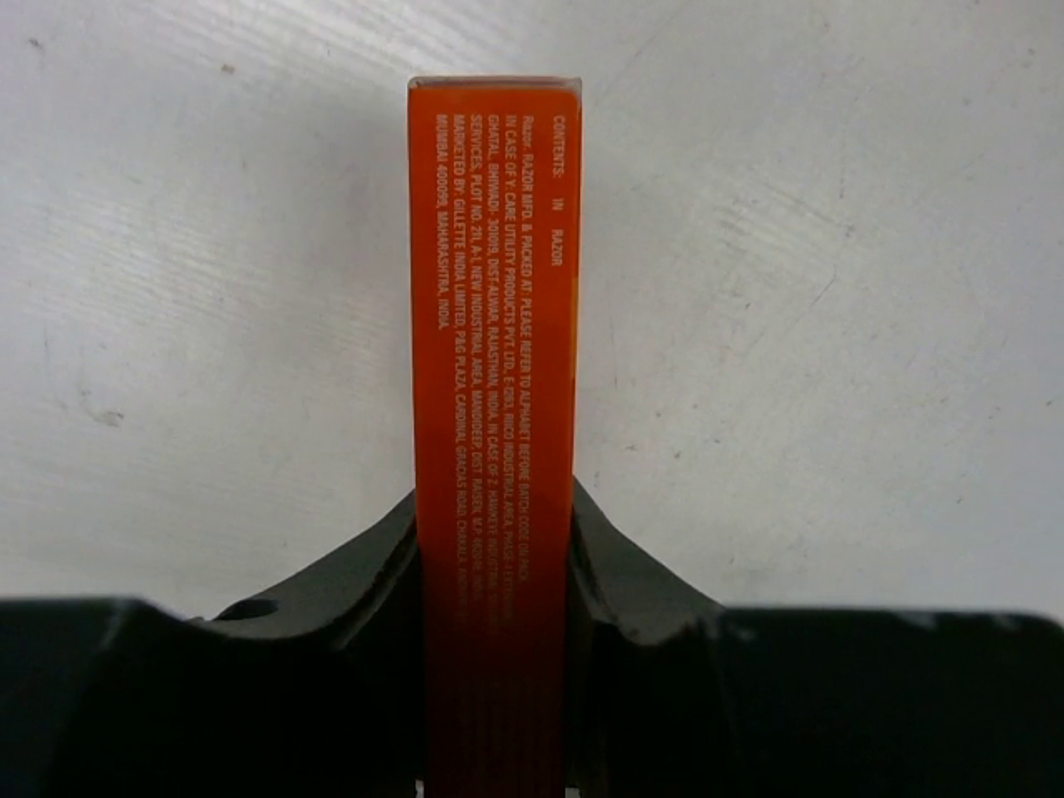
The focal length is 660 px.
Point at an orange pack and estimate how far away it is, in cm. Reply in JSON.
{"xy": [492, 140], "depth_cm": 8.7}
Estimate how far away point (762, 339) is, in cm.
28.9
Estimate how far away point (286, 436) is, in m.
0.258
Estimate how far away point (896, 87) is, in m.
0.255
